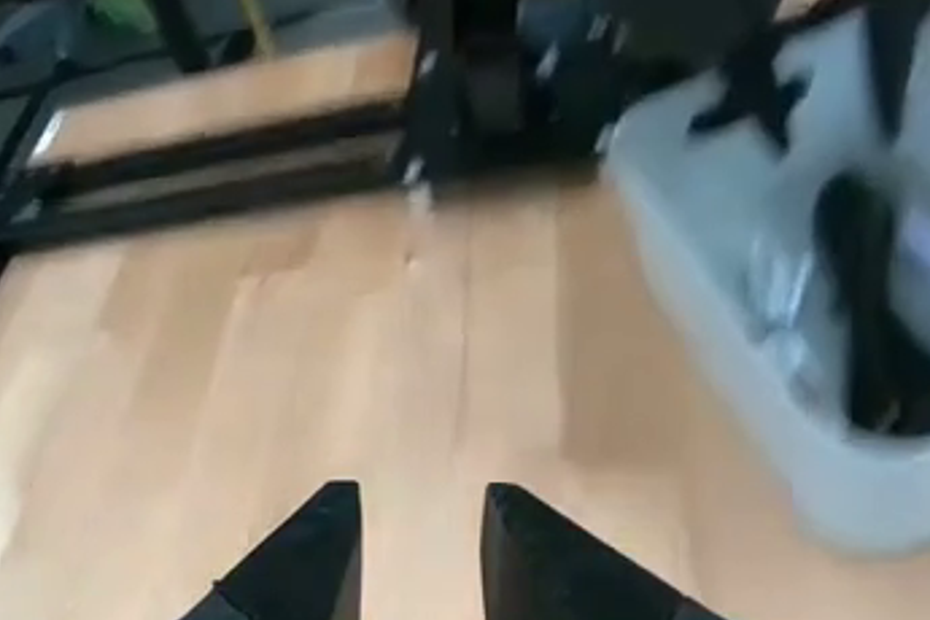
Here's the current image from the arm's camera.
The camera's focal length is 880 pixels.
Q: Need the left-right offset of the white bin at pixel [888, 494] wrt the fingertips.
(A) right by 16cm
(B) left by 16cm
A: A
Q: From the tips of the fingers, how far forward along the approach axis is the white bin?
(A) 27cm
(B) 8cm
(C) 14cm
A: C
